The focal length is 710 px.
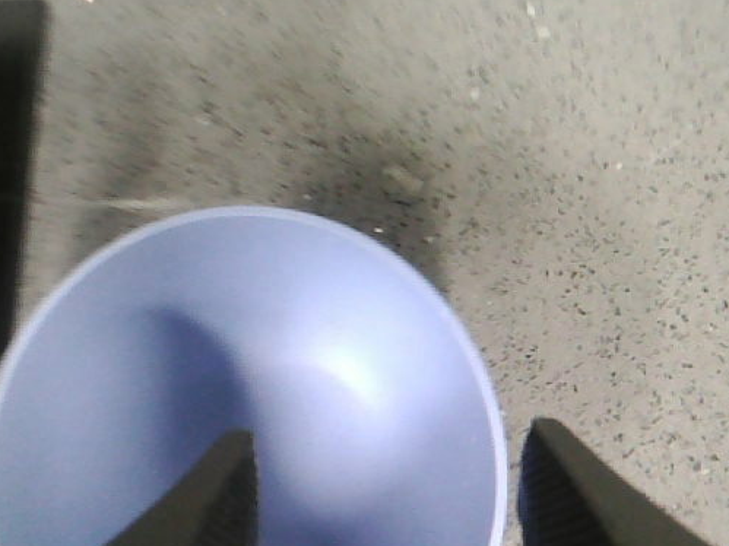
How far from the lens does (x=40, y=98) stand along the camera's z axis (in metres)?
0.309

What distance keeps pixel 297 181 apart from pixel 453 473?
0.134 m

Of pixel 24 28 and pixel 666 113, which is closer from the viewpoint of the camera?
pixel 666 113

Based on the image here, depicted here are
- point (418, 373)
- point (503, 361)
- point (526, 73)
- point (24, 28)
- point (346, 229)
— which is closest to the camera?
point (346, 229)

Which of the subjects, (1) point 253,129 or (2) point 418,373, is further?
(1) point 253,129

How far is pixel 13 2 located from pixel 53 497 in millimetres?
212

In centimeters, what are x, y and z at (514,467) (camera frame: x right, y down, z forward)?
(5.4, 7.0, 25.6)

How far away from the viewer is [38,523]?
0.221 m

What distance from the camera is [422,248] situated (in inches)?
10.85

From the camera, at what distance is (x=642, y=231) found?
0.266m

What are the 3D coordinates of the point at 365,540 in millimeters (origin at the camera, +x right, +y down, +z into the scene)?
(1, 91, 242)

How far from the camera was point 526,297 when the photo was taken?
267 mm

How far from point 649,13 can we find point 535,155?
74mm

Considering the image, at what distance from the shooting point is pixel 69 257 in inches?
11.55

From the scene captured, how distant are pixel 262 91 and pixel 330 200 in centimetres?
5.6

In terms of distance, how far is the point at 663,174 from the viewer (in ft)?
0.885

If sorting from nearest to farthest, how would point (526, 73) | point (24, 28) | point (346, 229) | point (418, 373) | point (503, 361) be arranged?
1. point (346, 229)
2. point (418, 373)
3. point (503, 361)
4. point (526, 73)
5. point (24, 28)

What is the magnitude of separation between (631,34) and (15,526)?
0.905ft

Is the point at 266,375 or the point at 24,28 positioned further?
the point at 24,28

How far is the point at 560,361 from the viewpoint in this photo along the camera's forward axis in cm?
26.1

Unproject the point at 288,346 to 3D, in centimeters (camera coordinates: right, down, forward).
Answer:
(-2.8, 2.7, 26.2)

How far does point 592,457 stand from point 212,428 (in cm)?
19.0

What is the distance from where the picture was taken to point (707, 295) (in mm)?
259
